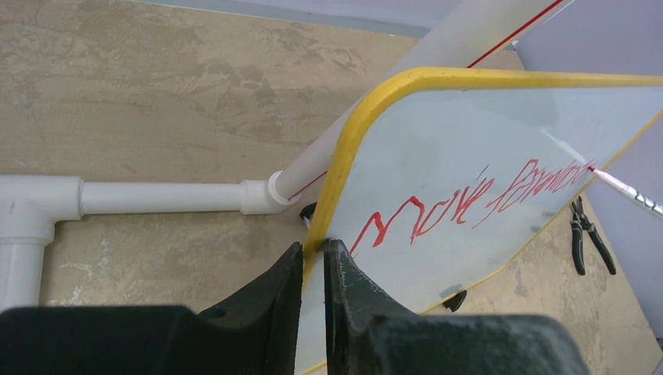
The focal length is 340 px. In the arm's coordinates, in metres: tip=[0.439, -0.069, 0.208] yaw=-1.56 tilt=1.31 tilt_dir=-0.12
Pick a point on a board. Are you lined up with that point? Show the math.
Board: at (471, 144)
Spot straight below the gripper: (318, 245)
Gap right in the image ≈ 0.057 m
Gap up in the image ≈ 0.045 m
Image right, in the arm's axes = (cos(yaw), sin(yaw)) = (cos(-1.56), sin(-1.56)) = (0.011, -1.000)
Image up, in the arm's axes = (-sin(yaw), cos(yaw)) = (1.000, 0.011)
Move = gap right · image right + gap up · image up = 0.057 · (0.011, -1.000) + 0.045 · (1.000, 0.011) = (0.046, -0.057) m
Goal = tip + move = (0.439, -0.069) + (0.046, -0.057) = (0.485, -0.126) m
Length of the move = √(0.046² + (-0.057)²) = 0.073 m
Lined up (within 0.02 m)? 0.073 ≥ 0.02, so no
